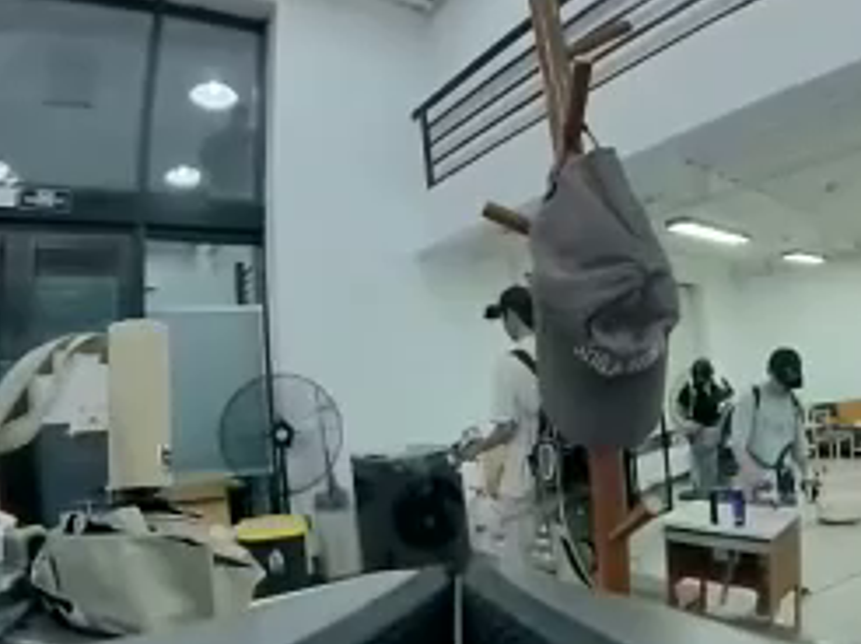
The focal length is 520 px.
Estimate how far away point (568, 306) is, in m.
0.384
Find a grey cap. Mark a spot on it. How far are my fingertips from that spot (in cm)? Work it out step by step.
Where the fingertips would meet: pixel (436, 568), depth ≈ 10.7 cm
Grey cap: pixel (607, 292), depth ≈ 38.0 cm
Forward = object depth - fingertip depth = 38.0 - 10.7 = 27.3 cm
Right of the fingertips ≈ 10.8 cm
Down from the fingertips ≈ -7.4 cm
Total distance = sqrt(forward^2 + right^2 + down^2) = sqrt(27.3^2 + 10.8^2 + (-7.4)^2) = 30.3 cm
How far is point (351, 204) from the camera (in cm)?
400.5
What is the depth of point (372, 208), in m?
4.094
